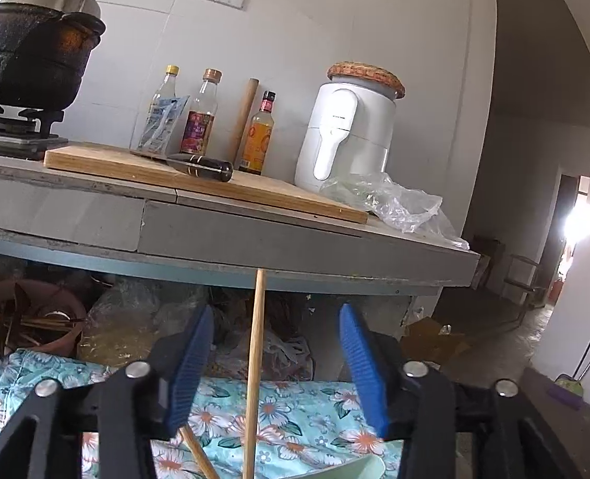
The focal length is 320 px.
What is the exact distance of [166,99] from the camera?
67.2 cm

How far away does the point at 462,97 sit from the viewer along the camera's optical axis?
1203 millimetres

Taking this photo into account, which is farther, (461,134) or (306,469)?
(461,134)

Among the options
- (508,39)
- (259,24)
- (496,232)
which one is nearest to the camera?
(259,24)

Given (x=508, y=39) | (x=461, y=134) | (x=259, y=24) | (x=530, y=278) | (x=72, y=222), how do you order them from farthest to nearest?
(x=530, y=278)
(x=508, y=39)
(x=461, y=134)
(x=259, y=24)
(x=72, y=222)

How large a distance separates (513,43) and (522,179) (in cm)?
190.0

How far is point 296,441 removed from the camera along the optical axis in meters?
0.38

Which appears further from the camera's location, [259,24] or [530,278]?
[530,278]

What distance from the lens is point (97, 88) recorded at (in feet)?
2.15

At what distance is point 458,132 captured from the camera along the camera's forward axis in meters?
1.24

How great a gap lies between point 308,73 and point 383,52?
1.082 feet

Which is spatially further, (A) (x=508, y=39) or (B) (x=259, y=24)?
(A) (x=508, y=39)

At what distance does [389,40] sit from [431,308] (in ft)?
4.09

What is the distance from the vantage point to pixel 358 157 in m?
0.74

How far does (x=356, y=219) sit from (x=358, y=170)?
1.041 feet

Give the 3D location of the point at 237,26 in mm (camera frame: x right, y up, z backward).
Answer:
(-157, 609, -759)

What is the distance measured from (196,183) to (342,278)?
0.738 feet

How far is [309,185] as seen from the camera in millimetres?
749

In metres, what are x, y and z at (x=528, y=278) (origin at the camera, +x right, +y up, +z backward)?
(2.996, -0.517, -3.281)

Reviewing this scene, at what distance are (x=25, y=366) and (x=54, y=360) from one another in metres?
0.05

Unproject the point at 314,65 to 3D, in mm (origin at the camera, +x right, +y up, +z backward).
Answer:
(65, 535, -887)

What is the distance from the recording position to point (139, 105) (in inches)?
28.32

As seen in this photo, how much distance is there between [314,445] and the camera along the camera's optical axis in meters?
0.37
